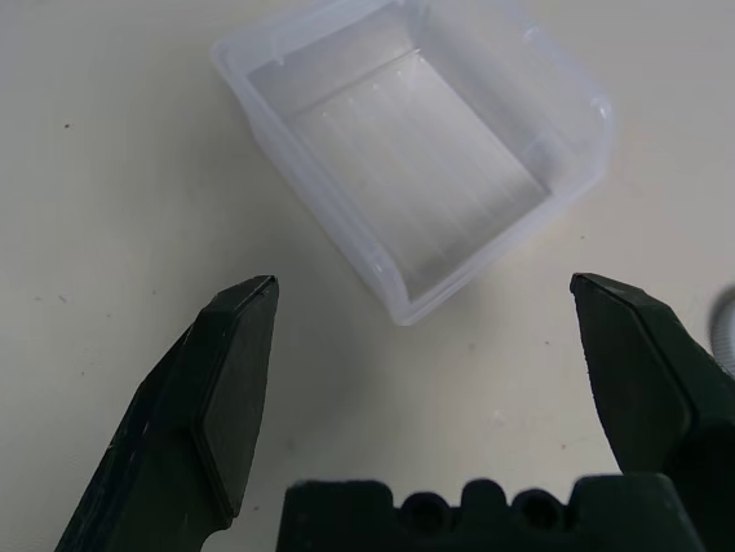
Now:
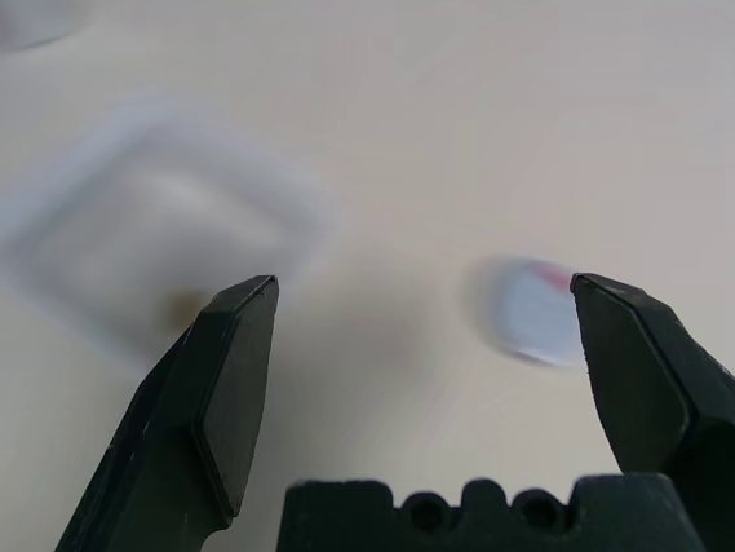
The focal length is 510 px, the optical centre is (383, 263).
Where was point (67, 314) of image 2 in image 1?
[262, 181]
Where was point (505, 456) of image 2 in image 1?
hidden
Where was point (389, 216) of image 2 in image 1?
[630, 194]
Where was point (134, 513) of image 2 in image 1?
on the gripper
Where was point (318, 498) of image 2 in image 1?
on the gripper
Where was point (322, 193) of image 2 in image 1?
[562, 140]
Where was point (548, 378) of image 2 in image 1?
out of view
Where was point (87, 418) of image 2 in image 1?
hidden
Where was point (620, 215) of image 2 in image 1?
out of view
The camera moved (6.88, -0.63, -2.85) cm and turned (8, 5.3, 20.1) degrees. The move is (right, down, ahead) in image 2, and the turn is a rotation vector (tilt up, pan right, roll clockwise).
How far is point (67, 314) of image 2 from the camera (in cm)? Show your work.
Same point in image 1: (262, 181)
Lens distortion: small
Corrected for the turn = (262, 181) rotated by (-8, -5.3, -20.1) degrees = (204, 306)
Shift in x = 204 − 67 = 137 px
Pixels from centre = 204 − 383 = -179 px
Depth = (focal length × move right − pixels from centre × move ahead) / shift = (510 × 6.88 − (-179) × (-2.85)) / 137 = (3508.8 − 510.15) / 137 = 2998.65 / 137 = 21.9 cm
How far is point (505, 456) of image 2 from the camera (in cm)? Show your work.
Same point in image 1: hidden, so can't triangulate
Depth by eye ≈ 19.2 cm
